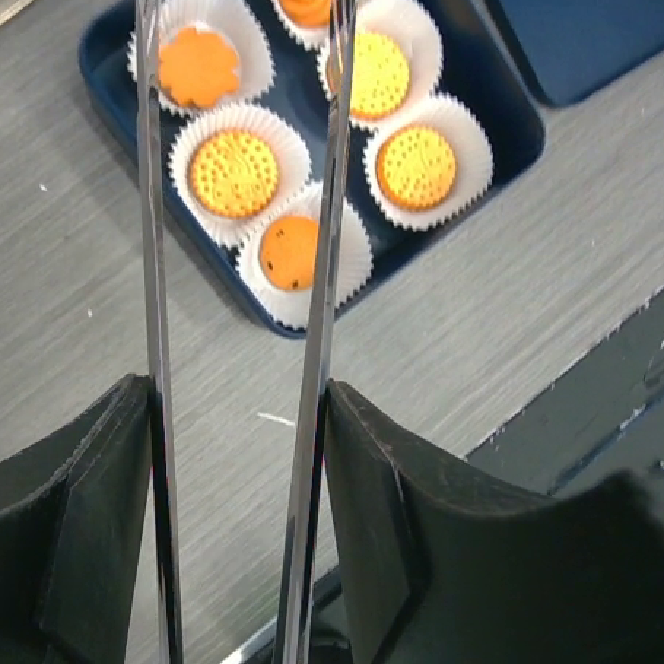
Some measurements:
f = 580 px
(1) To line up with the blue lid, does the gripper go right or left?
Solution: right
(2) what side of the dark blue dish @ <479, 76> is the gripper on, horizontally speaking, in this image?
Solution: left
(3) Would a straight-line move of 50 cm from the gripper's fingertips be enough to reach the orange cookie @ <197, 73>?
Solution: yes
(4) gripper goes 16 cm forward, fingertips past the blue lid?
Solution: no
